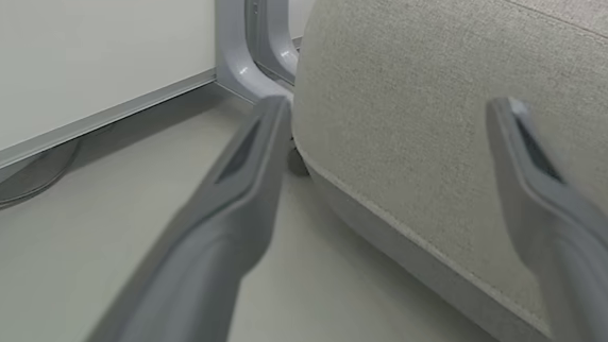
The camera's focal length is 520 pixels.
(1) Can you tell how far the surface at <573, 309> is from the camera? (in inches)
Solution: Its depth is about 2 in.
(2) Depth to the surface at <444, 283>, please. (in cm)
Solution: The camera is 47 cm from the surface at <444, 283>.
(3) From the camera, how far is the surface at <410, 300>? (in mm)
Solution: The depth is 548 mm.
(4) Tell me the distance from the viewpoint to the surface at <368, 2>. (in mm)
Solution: 396 mm from the camera.
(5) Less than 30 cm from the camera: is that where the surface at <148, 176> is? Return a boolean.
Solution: false
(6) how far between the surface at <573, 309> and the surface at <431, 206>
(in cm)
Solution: Best guess: 36 cm.
